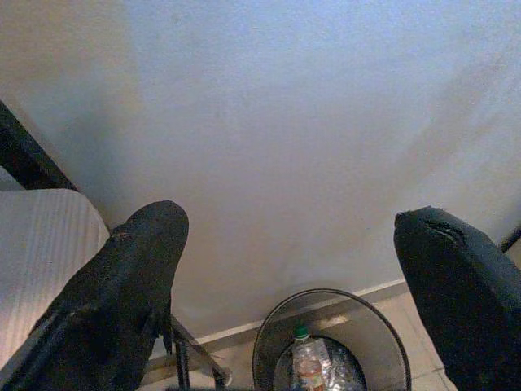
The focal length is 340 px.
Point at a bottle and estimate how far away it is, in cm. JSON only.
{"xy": [306, 366], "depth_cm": 74.6}
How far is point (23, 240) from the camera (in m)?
0.206
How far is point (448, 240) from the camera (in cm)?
7.8
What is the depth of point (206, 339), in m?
0.714
